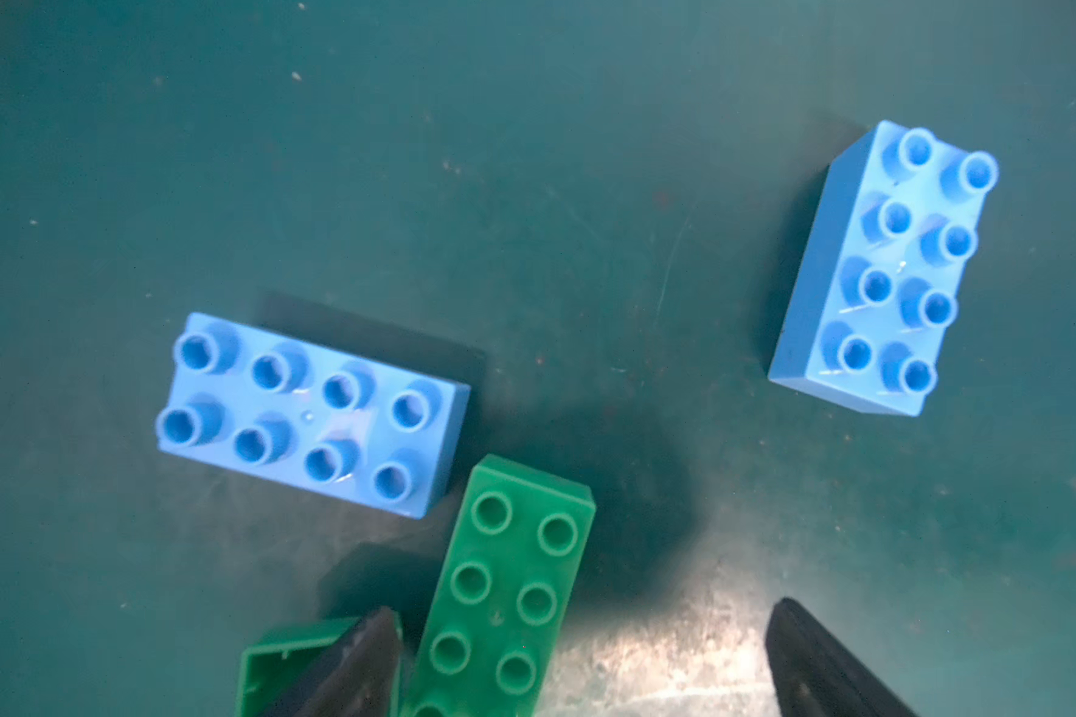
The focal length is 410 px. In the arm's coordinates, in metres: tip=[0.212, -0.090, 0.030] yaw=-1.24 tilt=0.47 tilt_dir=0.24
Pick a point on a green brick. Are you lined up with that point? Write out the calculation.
Green brick: pixel (525, 517)
Where the gripper would land: (569, 607)
Offset right in the picture ≈ -0.011 m
Offset up in the picture ≈ 0.021 m
Picture right, in the arm's axes = (cos(yaw), sin(yaw)) = (cos(-1.24), sin(-1.24)) = (0.325, -0.946)
Picture up, in the arm's axes = (-sin(yaw), cos(yaw)) = (0.946, 0.325)
Move = offset right × picture right + offset up × picture up = -0.011 × (0.325, -0.946) + 0.021 × (0.946, 0.325) = (0.016, 0.017) m
New position = tip + move = (0.212, -0.090) + (0.016, 0.017) = (0.228, -0.073) m
Distance to move = √(0.016² + 0.017²) = 0.023 m
Lined up (within 0.02 m)? 0.023 ≥ 0.02, so no
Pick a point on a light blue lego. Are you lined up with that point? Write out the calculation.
Light blue lego: pixel (894, 232)
Where the gripper would land: (569, 607)
Offset right in the picture ≈ 0.081 m
Offset up in the picture ≈ 0.086 m
Picture right, in the arm's axes = (cos(yaw), sin(yaw)) = (cos(-1.24), sin(-1.24)) = (0.325, -0.946)
Picture up, in the arm's axes = (-sin(yaw), cos(yaw)) = (0.946, 0.325)
Move = offset right × picture right + offset up × picture up = 0.081 × (0.325, -0.946) + 0.086 × (0.946, 0.325) = (0.108, -0.049) m
New position = tip + move = (0.212, -0.090) + (0.108, -0.049) = (0.320, -0.139) m
Distance to move = √(0.108² + (-0.049)²) = 0.119 m
Lined up (within 0.02 m)? 0.119 ≥ 0.02, so no
